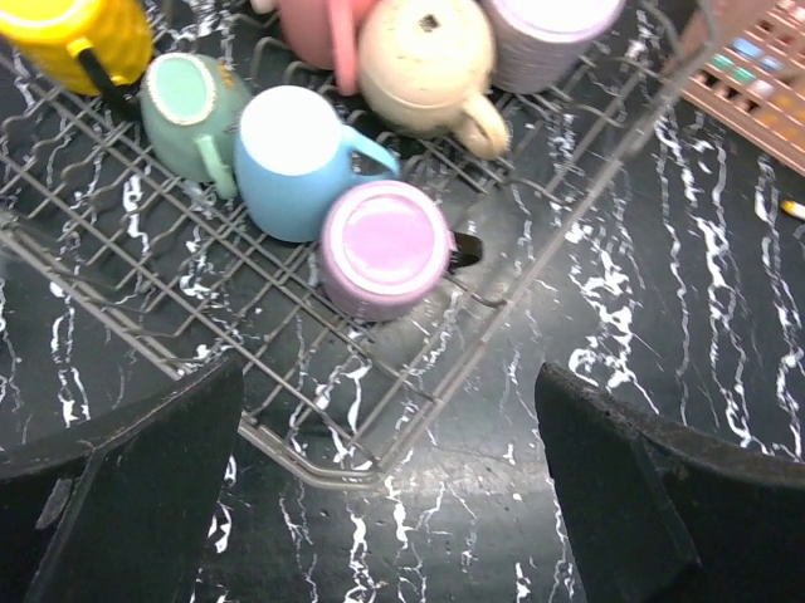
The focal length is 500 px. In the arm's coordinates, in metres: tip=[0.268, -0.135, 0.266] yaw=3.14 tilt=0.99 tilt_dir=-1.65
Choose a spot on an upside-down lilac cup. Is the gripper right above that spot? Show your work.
Upside-down lilac cup: pixel (384, 246)
Spot straight below the gripper: (356, 362)
Error right in the image ≈ 0.013 m
Error up in the image ≈ 0.073 m
Image right, in the arm's axes = (cos(yaw), sin(yaw)) = (cos(3.14), sin(3.14)) = (-1.000, 0.002)
Image up, in the arm's axes = (-sin(yaw), cos(yaw)) = (-0.002, -1.000)
Move = error right × image right + error up × image up = 0.013 × (-1.000, 0.002) + 0.073 × (-0.002, -1.000) = (-0.013, -0.073) m
Goal = tip + move = (0.268, -0.135) + (-0.013, -0.073) = (0.255, -0.208) m
Length of the move = √((-0.013)² + (-0.073)²) = 0.074 m
Lined up (within 0.02 m)? 0.074 ≥ 0.02, so no
